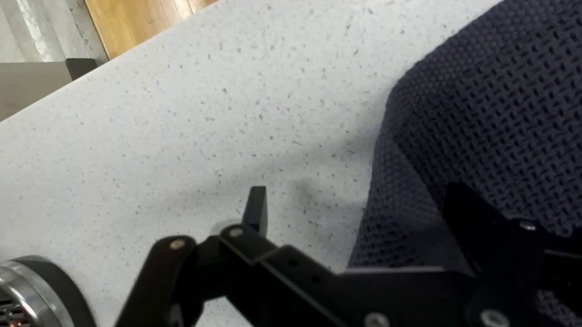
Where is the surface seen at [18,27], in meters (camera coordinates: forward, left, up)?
(1.546, 1.281, 0.617)

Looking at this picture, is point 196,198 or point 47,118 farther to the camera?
point 47,118

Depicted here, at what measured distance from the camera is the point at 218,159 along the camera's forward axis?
0.22 m

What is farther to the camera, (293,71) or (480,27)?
(293,71)

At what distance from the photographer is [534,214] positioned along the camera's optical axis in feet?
0.50

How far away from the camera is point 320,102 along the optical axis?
180 millimetres

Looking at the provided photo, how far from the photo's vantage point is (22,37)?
5.100 feet

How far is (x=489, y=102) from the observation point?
5.77 inches

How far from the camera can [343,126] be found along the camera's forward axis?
0.18 metres

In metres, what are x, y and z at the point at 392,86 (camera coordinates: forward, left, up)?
(0.164, -0.049, 0.036)

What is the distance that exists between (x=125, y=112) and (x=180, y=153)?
53 mm

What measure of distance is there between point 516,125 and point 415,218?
0.202ft

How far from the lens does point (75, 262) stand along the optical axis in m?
0.32

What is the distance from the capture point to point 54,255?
329 mm

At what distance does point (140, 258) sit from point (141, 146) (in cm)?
10.0

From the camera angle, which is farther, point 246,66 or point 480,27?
point 246,66

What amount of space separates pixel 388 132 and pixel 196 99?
0.12 meters
